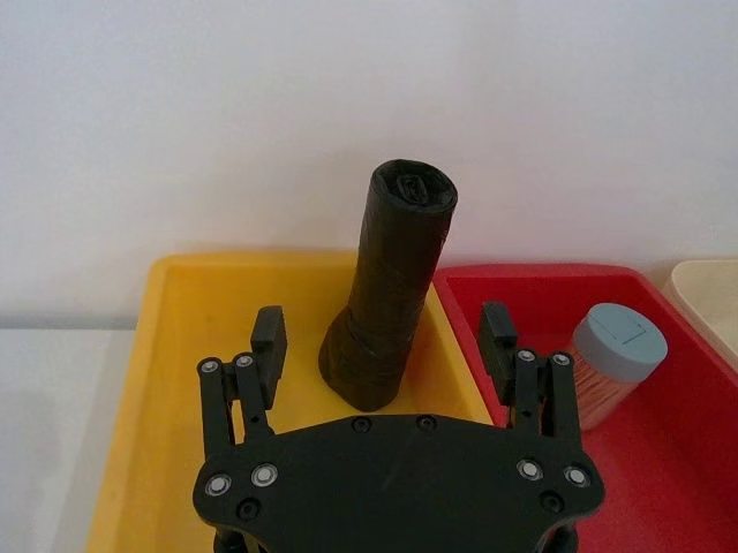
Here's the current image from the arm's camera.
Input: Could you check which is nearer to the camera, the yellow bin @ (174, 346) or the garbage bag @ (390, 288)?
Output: The garbage bag.
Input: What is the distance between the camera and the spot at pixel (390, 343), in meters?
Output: About 0.279 m.
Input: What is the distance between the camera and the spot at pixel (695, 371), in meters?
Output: About 0.329 m.
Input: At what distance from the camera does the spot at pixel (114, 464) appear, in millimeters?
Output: About 211 mm.
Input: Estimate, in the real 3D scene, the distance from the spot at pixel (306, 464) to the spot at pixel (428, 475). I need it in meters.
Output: About 0.030 m.
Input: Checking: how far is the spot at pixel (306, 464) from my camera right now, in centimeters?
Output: About 11.2 cm.
